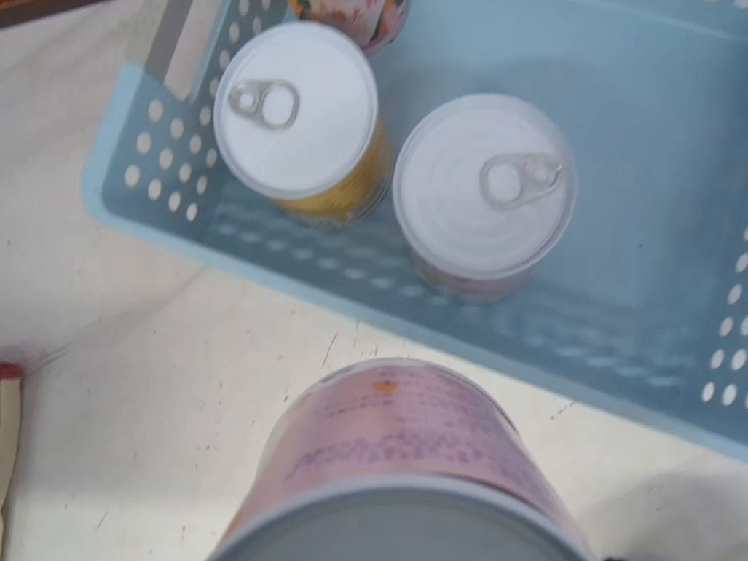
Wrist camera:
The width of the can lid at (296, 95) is 77mm.
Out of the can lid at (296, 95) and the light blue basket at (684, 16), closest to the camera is the can lid.
